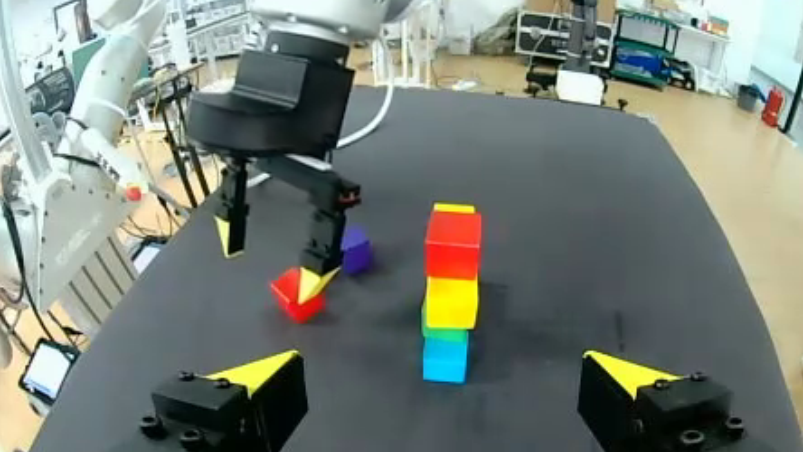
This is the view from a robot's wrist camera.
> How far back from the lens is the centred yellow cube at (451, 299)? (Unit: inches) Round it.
9
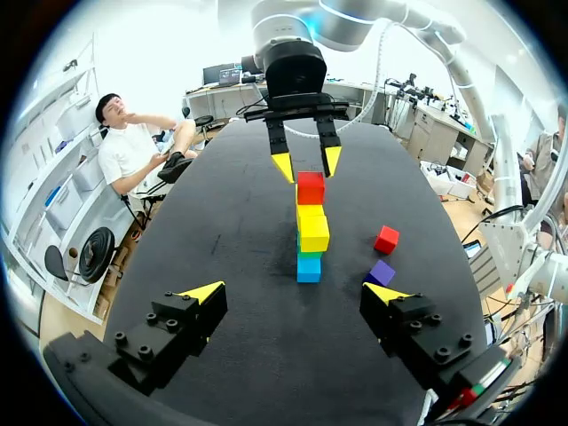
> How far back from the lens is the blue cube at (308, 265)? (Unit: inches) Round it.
9
